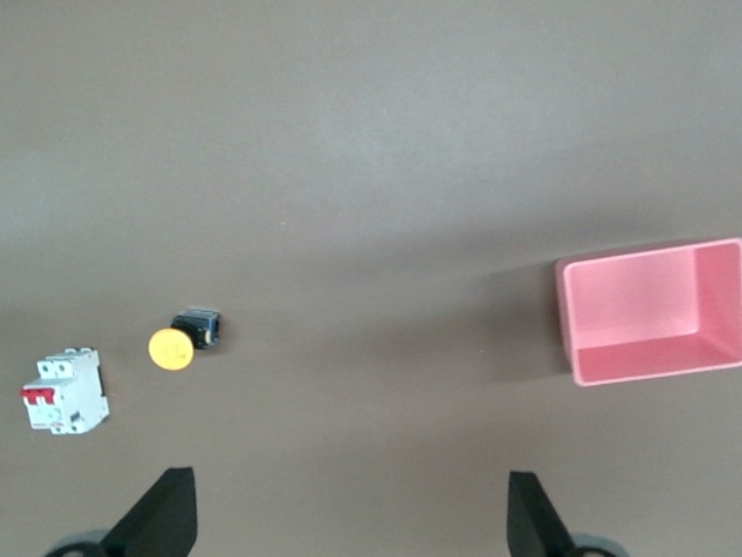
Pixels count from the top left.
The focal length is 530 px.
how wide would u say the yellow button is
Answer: About 1.6 inches.
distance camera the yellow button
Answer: About 18.5 inches.
